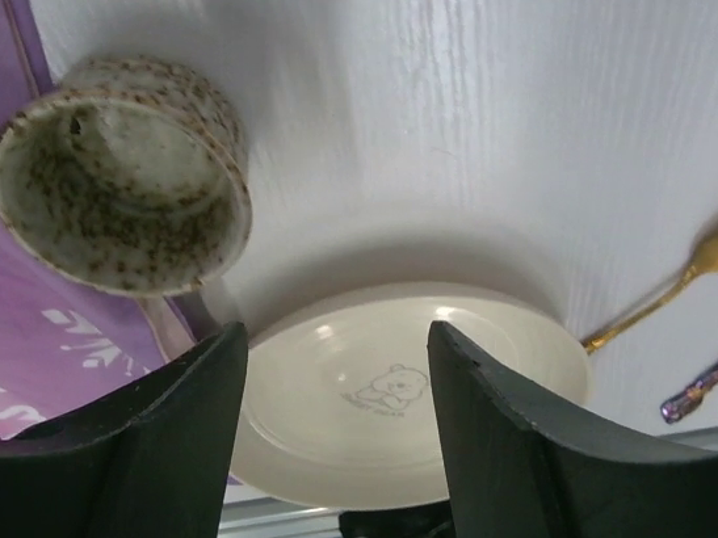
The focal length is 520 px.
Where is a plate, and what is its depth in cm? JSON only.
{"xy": [390, 387], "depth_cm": 28.7}
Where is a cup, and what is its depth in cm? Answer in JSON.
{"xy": [118, 196], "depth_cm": 18.2}
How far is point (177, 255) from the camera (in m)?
0.176
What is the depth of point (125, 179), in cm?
17.9
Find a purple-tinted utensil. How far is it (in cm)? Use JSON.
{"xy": [717, 379], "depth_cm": 30.9}
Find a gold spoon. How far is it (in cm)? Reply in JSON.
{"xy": [677, 281], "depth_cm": 25.0}
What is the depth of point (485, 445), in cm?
9.1
